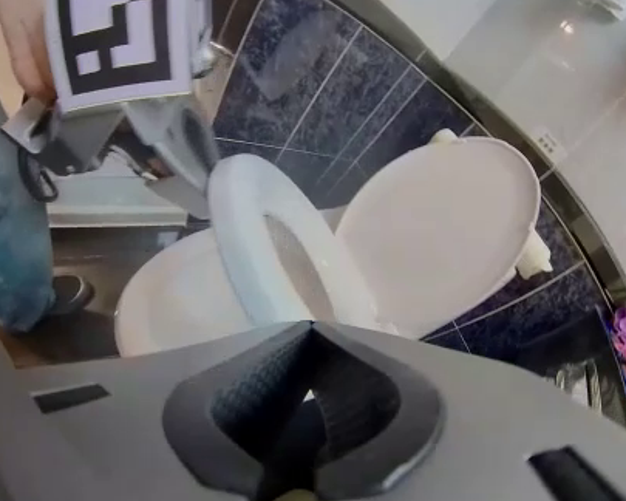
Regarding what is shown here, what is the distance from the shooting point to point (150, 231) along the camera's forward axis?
0.757m

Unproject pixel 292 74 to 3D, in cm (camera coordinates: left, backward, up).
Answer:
(4.8, -44.3, 40.4)

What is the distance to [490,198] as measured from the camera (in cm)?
38.3

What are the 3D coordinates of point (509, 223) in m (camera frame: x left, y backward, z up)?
(-0.369, -0.362, 0.036)

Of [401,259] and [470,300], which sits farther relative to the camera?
[401,259]

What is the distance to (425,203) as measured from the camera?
18.47 inches

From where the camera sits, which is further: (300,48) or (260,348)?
(300,48)

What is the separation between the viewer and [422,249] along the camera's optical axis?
0.478 m

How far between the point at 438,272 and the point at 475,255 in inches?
3.25

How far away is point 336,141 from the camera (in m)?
0.721

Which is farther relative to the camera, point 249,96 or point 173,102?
point 249,96

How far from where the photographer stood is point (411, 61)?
49.6 centimetres

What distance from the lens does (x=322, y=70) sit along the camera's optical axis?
45.5 centimetres

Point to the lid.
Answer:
(445, 211)

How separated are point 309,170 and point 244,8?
57.5 cm

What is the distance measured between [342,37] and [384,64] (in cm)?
16.3

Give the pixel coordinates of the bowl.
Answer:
[150, 305]

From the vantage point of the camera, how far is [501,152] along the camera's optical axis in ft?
1.160

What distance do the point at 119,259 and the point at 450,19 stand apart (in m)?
1.298
